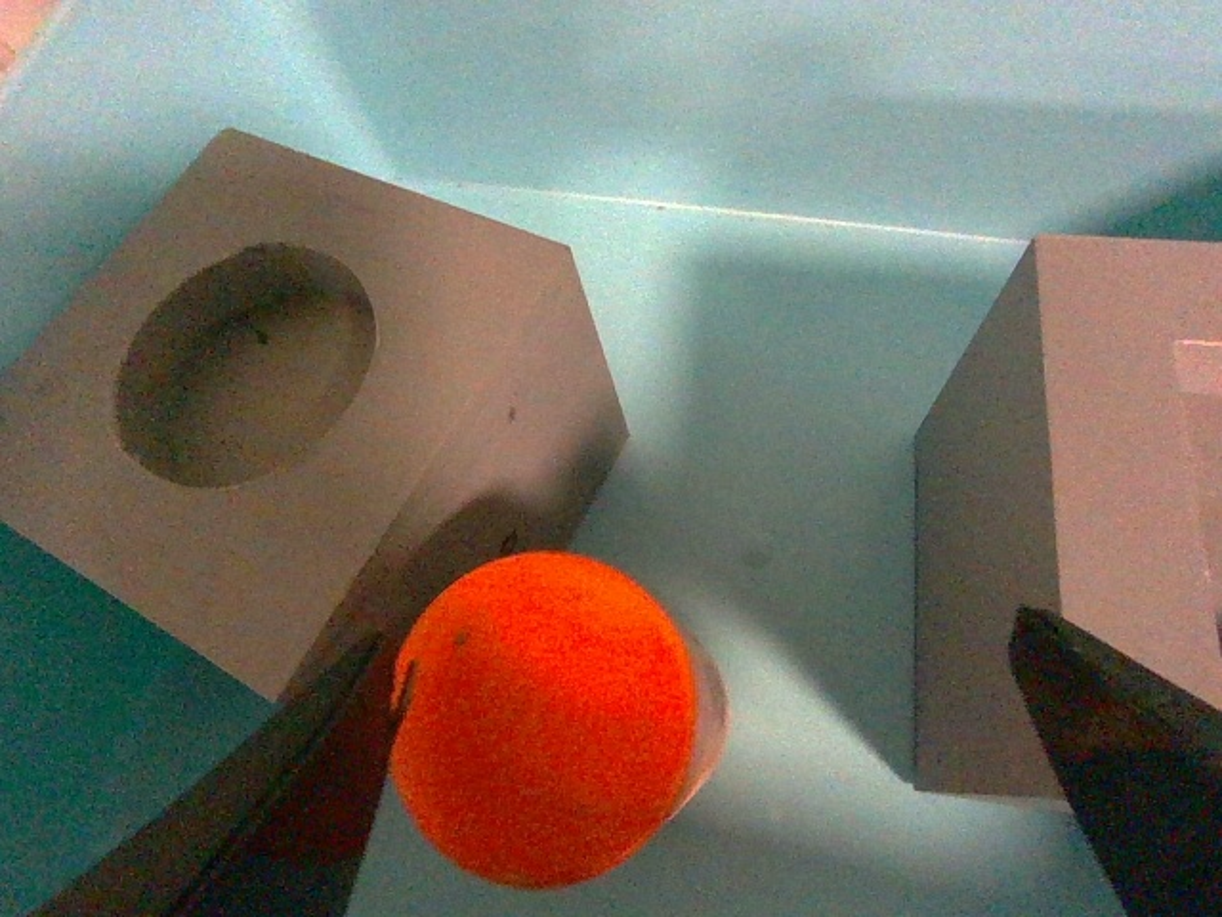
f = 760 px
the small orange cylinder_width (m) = 0.05
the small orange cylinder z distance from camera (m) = 0.11
